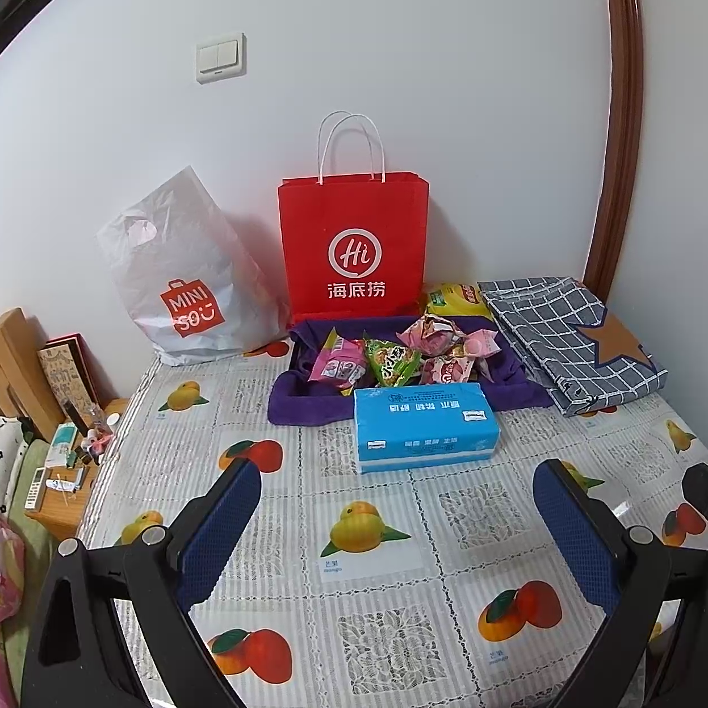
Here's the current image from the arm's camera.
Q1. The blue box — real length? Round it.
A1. approx. 15 cm

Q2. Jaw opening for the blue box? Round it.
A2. approx. 9 cm

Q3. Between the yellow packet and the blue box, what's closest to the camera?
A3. the blue box

